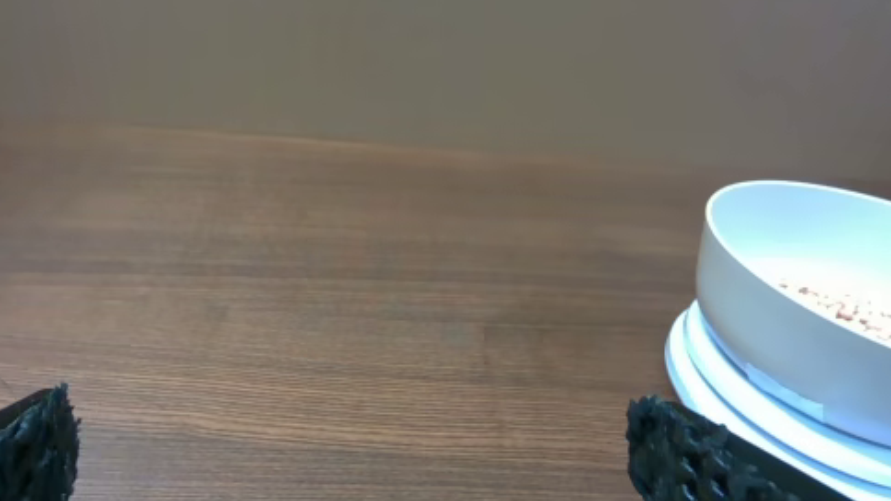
### What is the projected distance from the fingertips to the white bowl at (818, 234) along the approach direction?
~9.8in

### Which way is the white bowl at (818, 234), left or right of the gripper jaws?
right

